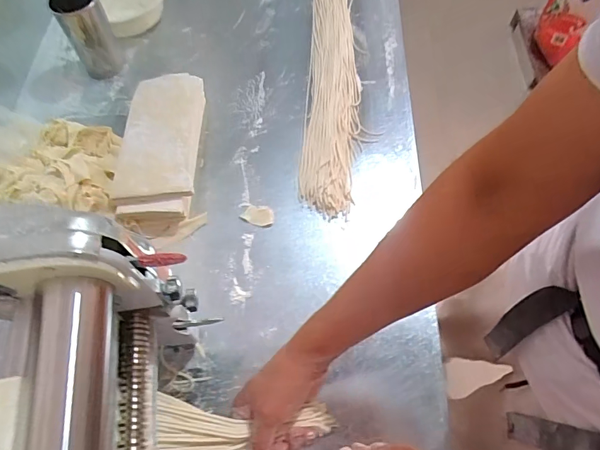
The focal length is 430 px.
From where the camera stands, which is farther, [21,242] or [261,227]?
[261,227]

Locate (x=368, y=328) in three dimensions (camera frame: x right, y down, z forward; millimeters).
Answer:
(70, 108, 449)

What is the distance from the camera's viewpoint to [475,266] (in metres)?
0.405

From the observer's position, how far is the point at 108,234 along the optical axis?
0.315 m

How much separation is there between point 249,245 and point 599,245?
0.464m

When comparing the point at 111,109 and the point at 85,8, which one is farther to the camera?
the point at 111,109

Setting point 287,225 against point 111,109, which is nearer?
point 287,225

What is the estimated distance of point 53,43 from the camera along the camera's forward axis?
889mm

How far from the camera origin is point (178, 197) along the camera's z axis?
68.4cm

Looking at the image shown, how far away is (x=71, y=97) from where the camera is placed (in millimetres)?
852

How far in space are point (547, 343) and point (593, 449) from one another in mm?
96

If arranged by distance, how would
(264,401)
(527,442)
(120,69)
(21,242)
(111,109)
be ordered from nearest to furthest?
(21,242) < (264,401) < (527,442) < (111,109) < (120,69)

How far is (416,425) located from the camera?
574 millimetres

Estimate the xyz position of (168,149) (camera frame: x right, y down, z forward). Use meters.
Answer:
(-0.225, -0.129, 0.711)

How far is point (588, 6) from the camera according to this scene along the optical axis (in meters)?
1.706

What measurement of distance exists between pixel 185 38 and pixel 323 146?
0.426 metres

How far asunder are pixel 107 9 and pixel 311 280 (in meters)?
0.808

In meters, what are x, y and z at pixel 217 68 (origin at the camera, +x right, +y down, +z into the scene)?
(-0.180, -0.339, 0.909)

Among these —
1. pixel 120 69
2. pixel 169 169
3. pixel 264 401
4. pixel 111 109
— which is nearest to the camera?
pixel 264 401

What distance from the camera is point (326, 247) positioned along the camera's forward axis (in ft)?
2.289

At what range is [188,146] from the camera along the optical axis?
2.382 feet

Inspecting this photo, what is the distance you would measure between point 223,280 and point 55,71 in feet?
1.953

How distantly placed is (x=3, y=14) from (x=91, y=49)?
22.2 centimetres
